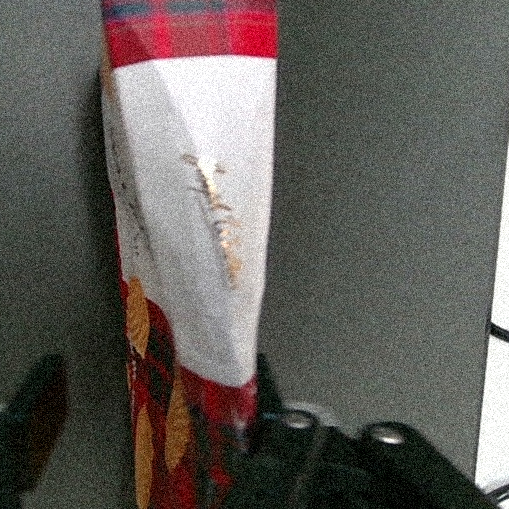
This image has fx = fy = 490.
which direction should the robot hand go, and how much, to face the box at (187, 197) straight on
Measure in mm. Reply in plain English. Just 12mm right and 65mm up.
